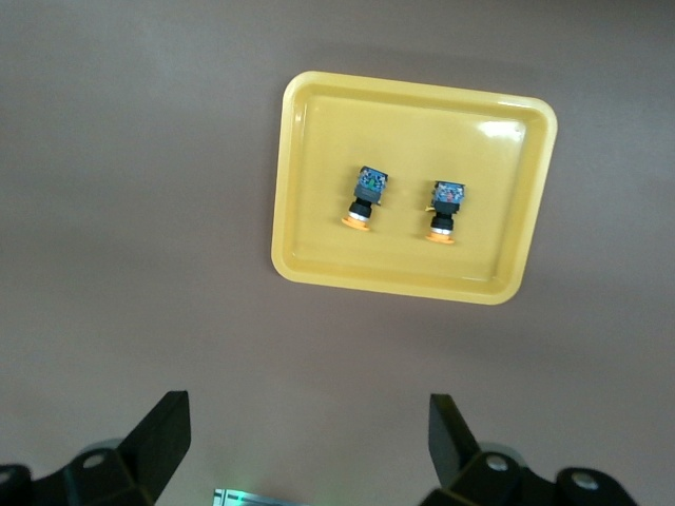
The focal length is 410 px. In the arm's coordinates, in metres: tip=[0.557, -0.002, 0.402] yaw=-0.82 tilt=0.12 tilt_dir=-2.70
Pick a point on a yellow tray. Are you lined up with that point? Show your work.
Yellow tray: at (423, 134)
Where the gripper would land: (339, 231)
Gap right in the image ~ 0.108 m
Gap up in the image ~ 0.126 m
Image right, in the arm's axes = (cos(yaw), sin(yaw)) = (cos(-0.82), sin(-0.82)) = (0.682, -0.731)
Image up, in the arm's axes = (-sin(yaw), cos(yaw)) = (0.731, 0.682)
Move = gap right * image right + gap up * image up = 0.108 * (0.682, -0.731) + 0.126 * (0.731, 0.682) = (0.166, 0.007) m
Goal = tip + move = (0.557, -0.002) + (0.166, 0.007) = (0.723, 0.005) m
Distance to move = sqrt(0.166**2 + 0.007**2) = 0.166 m
Lined up (within 0.02 m)? 0.166 >= 0.02, so no
